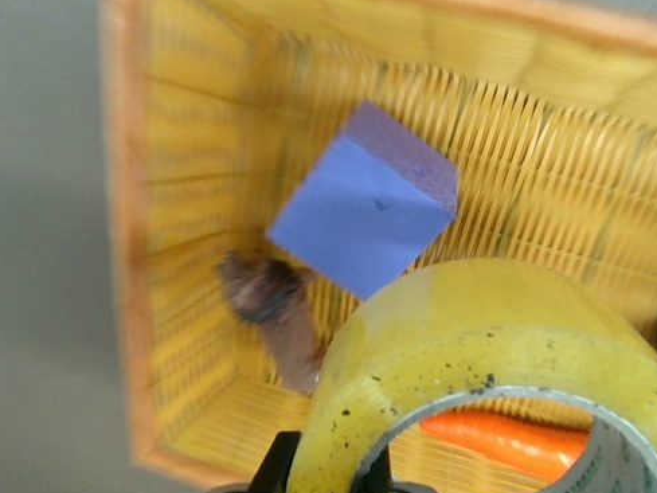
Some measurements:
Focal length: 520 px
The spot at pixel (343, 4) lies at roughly 0.207 metres from the camera.
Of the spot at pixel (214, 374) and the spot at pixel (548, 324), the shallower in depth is the spot at pixel (548, 324).
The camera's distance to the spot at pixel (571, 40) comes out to 0.182 metres.
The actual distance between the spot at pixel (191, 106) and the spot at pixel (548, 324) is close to 0.200 metres.
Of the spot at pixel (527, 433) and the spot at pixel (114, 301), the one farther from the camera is the spot at pixel (114, 301).
